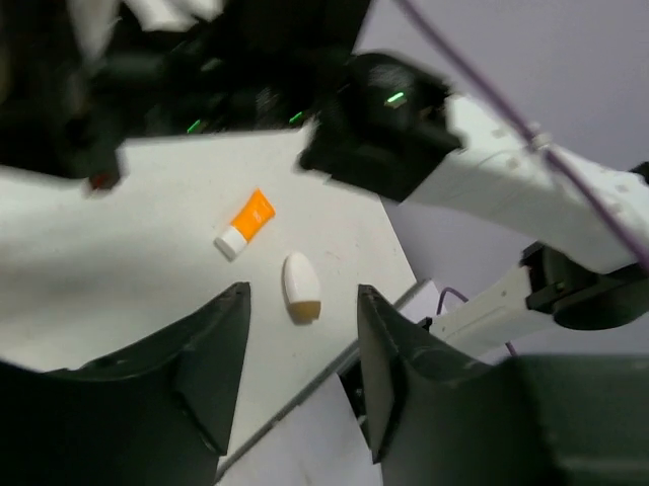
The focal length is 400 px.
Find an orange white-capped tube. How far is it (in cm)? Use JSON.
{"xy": [258, 212], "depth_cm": 53.9}
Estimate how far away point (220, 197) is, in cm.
52.0
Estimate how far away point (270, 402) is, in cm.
48.2
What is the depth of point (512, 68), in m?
0.673
